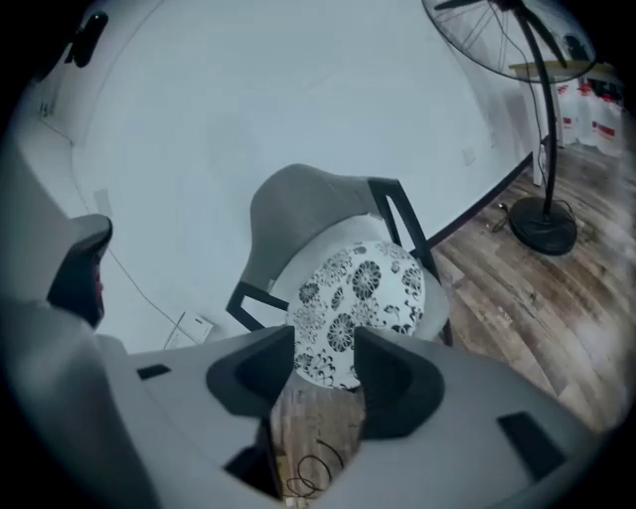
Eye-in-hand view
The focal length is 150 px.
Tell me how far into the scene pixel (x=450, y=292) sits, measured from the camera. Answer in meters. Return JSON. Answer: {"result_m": 0.571}
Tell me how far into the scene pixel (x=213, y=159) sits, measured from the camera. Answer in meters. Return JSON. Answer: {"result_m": 0.462}
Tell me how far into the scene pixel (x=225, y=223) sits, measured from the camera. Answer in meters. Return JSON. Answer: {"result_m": 0.609}
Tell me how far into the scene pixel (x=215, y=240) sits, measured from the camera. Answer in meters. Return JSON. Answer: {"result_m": 0.646}
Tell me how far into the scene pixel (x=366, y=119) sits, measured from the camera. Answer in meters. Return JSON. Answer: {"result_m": 0.438}
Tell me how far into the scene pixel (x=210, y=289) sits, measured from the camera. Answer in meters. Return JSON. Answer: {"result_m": 0.812}
